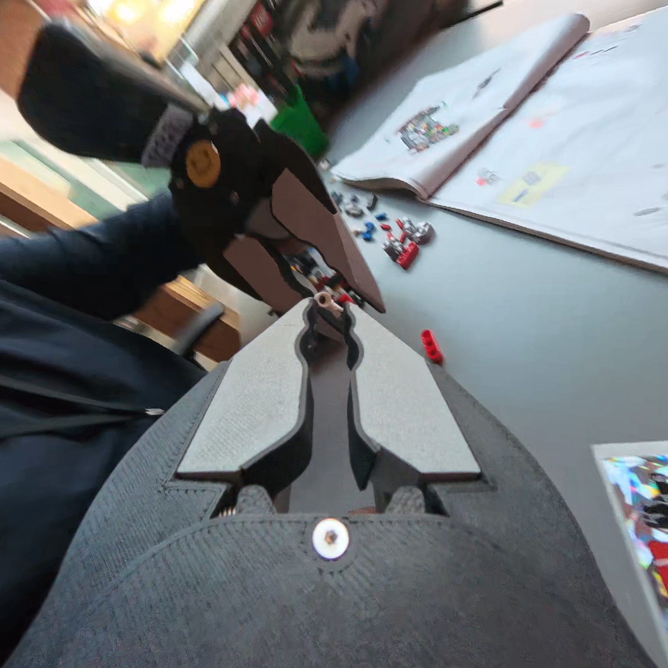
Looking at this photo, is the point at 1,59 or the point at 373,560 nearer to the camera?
the point at 373,560

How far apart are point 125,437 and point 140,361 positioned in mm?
112

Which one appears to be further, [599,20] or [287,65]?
[287,65]

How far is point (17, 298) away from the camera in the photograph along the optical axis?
1.068 feet

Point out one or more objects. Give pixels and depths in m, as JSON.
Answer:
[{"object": "open instruction booklet", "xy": [551, 132], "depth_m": 0.228}]

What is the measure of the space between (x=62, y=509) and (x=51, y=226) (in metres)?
0.992

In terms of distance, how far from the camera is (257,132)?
176 millimetres

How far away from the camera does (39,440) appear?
10.08 inches

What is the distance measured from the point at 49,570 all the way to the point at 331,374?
0.251 m

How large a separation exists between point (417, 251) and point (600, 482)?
7.80 inches

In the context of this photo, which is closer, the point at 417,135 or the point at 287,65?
the point at 417,135

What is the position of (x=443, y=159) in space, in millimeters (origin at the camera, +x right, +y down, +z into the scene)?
(102, -165, 282)

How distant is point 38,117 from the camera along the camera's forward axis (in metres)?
0.113

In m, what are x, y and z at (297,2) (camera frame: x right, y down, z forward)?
(-0.075, -0.689, 0.617)

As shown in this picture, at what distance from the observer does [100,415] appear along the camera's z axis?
30.1 centimetres

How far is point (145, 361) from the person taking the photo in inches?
15.36

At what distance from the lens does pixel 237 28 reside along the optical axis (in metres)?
0.661

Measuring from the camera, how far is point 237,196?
18.4 centimetres
